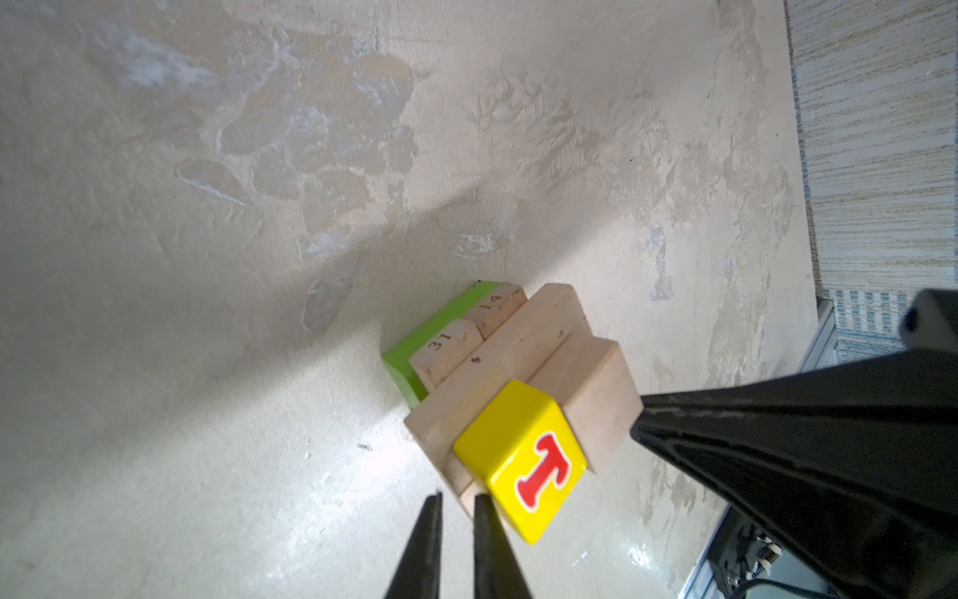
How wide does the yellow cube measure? Approx. 3.0cm
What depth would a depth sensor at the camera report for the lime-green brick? Approx. 13.5cm
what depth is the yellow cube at Approx. 9.2cm
